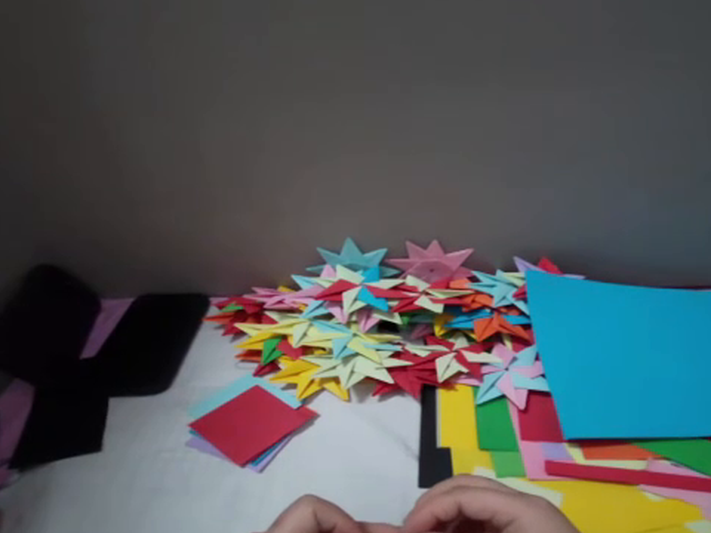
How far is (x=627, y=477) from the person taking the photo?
0.276m

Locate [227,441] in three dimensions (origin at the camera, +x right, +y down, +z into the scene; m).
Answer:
(-0.101, 0.181, 0.342)

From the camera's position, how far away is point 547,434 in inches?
12.55

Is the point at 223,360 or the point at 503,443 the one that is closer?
the point at 503,443

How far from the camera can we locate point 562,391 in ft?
1.082

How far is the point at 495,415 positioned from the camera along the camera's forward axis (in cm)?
34.1

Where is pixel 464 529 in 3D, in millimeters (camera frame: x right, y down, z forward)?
(66, 215, 245)

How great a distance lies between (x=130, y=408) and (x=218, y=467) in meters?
0.117

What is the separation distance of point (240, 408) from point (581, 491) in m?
0.274

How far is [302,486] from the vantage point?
0.304 meters

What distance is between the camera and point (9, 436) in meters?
0.375

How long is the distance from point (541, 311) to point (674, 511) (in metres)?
0.222

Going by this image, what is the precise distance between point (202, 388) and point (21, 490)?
154mm

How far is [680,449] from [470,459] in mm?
154

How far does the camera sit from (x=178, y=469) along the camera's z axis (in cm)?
32.7

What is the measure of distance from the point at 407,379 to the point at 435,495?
0.158 meters

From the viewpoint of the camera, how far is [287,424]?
35.3 cm

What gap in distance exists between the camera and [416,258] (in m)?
0.475

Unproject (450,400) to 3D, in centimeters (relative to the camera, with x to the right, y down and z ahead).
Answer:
(7.9, 14.8, 36.2)
